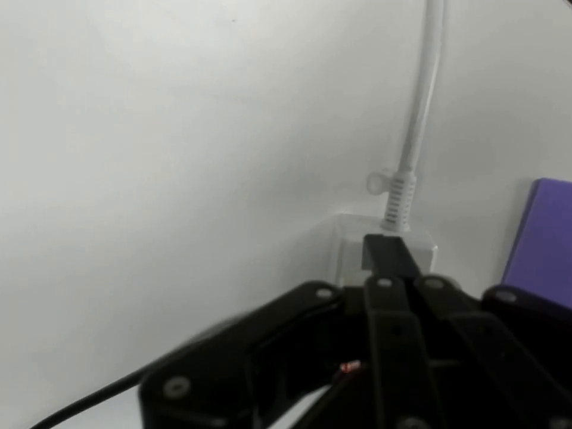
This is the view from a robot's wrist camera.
Input: What depth does the camera see point [522, 53] at in centimeters? Tell me briefly.
Output: About 21.8 cm from the camera.
Input: Camera-to-point [404, 286] range in centimeters? Tell me briefly.
Output: It's roughly 12.6 cm from the lens.
Input: what is distance of point [373, 214] to the camera
Give it in centimeters. Tell me briefly.
Output: It's about 24.2 cm away.
Input: Give the depth of point [253, 202] relative to the camera. Give it in centimeters. Tell me briefly.
Output: I'd say 24.4 cm.
Input: Could you estimate how far point [330, 100] is from the camera in centimeters? Tell me briefly.
Output: It's about 22.7 cm away.
Input: what depth is point [558, 68] at
Give it in centimeters. Tell me briefly.
Output: Depth: 22.0 cm.
